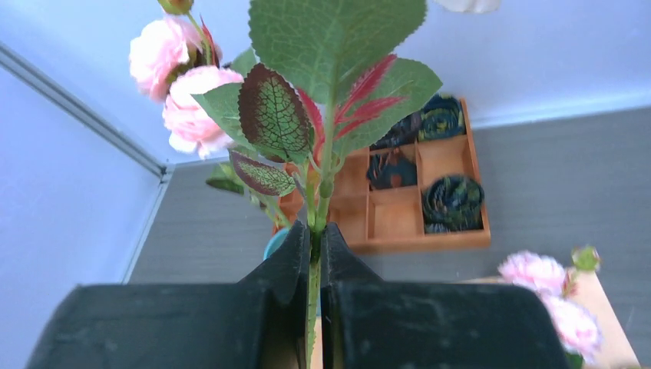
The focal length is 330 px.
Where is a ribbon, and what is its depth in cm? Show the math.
Pixel: (453, 199)
Endpoints: (423, 206), (483, 200)
Size in pixels = sqrt((483 - 423)**2 + (206 - 200)**2) = 60 px
Real size ~ 8.0 cm
Depth = focal length * real size / size in pixels = 330 * 8.0 / 60 = 44.0 cm
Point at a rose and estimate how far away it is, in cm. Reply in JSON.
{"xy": [532, 270], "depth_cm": 37.6}
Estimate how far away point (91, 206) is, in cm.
75.4
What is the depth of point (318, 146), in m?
0.110
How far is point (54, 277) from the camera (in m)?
0.677
